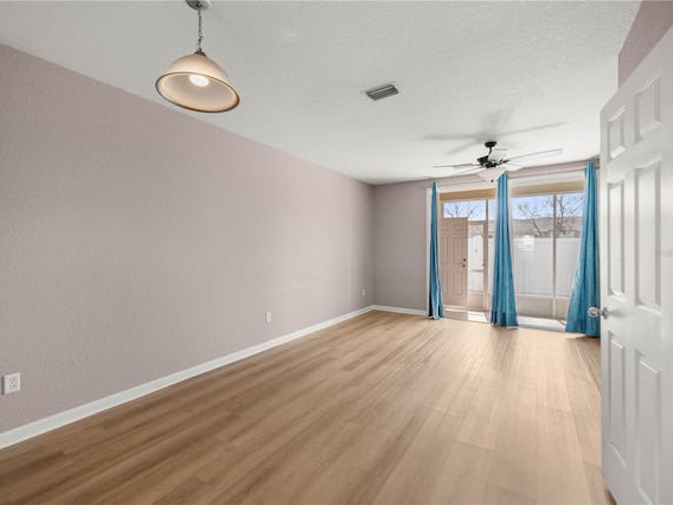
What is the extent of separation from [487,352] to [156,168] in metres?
4.45

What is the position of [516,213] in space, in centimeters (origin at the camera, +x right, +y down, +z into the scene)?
(347, -75, 606)

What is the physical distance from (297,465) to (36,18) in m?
3.19

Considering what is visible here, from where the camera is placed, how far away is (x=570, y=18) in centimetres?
190

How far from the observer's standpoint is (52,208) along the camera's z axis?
214 centimetres

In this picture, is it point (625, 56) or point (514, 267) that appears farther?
point (514, 267)

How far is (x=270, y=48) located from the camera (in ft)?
6.75

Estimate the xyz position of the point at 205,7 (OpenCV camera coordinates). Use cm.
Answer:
(-76, -141, 168)

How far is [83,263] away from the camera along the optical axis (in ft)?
7.55

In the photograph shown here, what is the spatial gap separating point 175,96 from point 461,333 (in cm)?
488

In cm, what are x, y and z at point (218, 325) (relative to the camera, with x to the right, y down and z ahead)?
(-137, 84, 338)

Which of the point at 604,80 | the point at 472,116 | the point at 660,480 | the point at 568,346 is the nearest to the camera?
the point at 660,480

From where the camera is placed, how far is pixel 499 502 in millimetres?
1633

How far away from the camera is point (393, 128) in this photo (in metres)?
3.51

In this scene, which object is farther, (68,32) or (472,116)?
(472,116)

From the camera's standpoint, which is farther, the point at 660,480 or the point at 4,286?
the point at 4,286

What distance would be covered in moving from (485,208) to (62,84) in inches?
266

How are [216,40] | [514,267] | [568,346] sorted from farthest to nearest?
[514,267], [568,346], [216,40]

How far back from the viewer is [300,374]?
3.22 meters

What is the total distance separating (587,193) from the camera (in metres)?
4.98

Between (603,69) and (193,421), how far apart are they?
4.22 m

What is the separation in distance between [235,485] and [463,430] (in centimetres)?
163

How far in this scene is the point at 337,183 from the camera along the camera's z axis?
18.2ft
